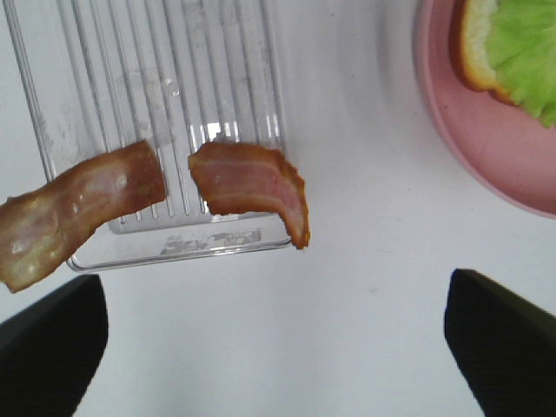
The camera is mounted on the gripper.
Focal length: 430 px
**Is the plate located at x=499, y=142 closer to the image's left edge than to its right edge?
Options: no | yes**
no

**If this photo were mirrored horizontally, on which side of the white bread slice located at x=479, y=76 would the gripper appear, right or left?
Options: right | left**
right

